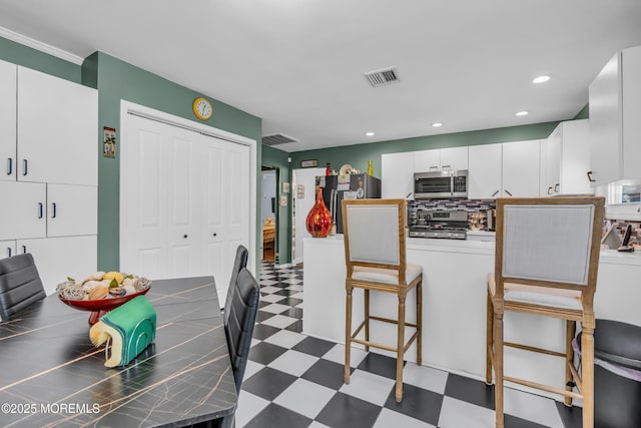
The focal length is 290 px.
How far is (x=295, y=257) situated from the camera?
6.23 m

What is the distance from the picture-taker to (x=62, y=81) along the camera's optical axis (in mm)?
2105

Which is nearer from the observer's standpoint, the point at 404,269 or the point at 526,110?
the point at 404,269

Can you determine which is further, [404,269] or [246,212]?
[246,212]

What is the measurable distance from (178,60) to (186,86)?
1.75ft

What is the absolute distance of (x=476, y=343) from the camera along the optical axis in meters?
1.98

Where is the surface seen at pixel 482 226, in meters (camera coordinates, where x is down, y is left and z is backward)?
(0.19, -2.53, -4.52)

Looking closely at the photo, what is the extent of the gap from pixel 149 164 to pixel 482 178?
13.9 ft

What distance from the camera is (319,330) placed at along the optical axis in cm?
259

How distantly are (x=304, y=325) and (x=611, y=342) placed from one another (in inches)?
80.3

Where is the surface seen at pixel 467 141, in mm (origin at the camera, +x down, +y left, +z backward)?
(-1140, -2320, -4570)

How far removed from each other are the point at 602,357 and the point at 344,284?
1570 mm

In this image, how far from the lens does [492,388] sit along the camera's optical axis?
184 cm

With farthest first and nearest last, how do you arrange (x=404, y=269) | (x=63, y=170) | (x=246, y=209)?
(x=246, y=209) > (x=63, y=170) > (x=404, y=269)

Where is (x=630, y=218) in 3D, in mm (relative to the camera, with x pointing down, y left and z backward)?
(32, -2444, -2279)

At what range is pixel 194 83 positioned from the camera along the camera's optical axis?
2922 millimetres

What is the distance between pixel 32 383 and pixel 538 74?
3778 mm

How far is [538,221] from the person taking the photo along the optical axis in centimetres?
131

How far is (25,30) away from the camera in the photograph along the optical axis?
81.9 inches

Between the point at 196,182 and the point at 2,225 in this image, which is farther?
the point at 196,182

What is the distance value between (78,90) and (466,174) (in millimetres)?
4514

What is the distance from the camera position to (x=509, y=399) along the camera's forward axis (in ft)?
5.76

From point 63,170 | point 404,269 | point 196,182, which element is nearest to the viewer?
point 404,269
